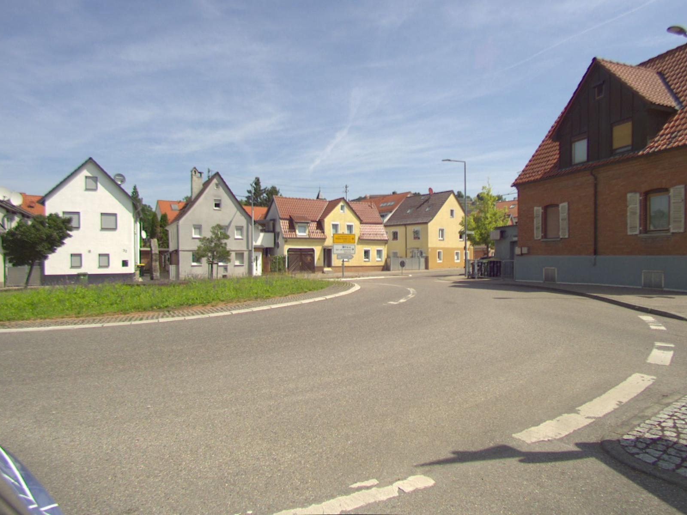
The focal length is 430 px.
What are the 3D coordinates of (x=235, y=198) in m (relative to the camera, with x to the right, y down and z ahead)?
(-9.33, -4.94, 37.08)

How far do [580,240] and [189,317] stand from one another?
15.8 metres

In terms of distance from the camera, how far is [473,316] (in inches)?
345

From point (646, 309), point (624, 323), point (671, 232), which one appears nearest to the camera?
point (624, 323)

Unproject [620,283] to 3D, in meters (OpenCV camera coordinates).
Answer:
(10.41, 0.96, 15.85)

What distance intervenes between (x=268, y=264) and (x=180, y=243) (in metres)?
8.01

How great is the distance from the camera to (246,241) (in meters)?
37.6

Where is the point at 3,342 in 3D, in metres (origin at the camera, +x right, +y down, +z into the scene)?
(-5.65, 1.37, 7.27)

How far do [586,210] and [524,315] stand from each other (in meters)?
10.8

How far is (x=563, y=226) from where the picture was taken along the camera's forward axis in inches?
725

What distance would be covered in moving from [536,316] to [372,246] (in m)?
37.5

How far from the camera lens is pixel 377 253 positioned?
46866mm

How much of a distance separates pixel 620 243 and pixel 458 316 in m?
10.9

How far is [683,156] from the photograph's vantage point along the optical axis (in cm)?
1373

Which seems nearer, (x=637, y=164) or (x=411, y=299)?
(x=411, y=299)

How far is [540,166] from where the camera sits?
20175 millimetres

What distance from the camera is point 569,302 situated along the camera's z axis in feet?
36.7

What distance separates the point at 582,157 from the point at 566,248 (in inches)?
149

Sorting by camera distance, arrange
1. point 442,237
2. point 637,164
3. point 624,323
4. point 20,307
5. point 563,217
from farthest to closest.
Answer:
point 442,237 → point 563,217 → point 637,164 → point 20,307 → point 624,323

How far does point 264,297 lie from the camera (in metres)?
11.6

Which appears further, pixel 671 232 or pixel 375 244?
pixel 375 244

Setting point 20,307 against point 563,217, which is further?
point 563,217

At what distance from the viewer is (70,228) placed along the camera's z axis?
2739 centimetres
